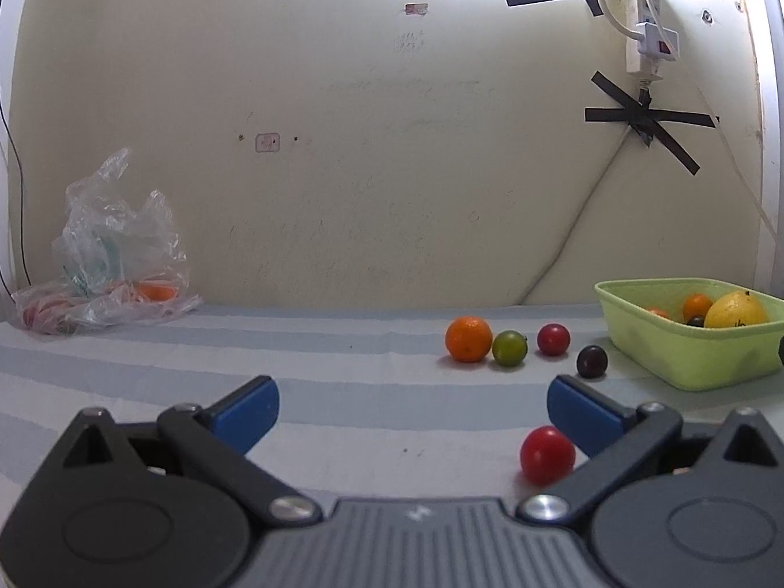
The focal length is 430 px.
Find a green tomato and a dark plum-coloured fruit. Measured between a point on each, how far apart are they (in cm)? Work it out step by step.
Green tomato: at (509, 348), depth ≈ 32.6 cm
Dark plum-coloured fruit: at (591, 361), depth ≈ 30.0 cm
Difference in the image plane ≈ 5.9 cm
Depth difference = 32.6 − 30.0 = 2.6 cm
Total distance = √(difference in the image plane² + depth difference²) = √(5.9² + 2.6²) = 6.4 cm
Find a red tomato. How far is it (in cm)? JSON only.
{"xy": [547, 455], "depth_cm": 18.3}
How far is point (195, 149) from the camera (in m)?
0.501
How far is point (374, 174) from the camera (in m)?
0.512
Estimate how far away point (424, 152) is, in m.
0.506
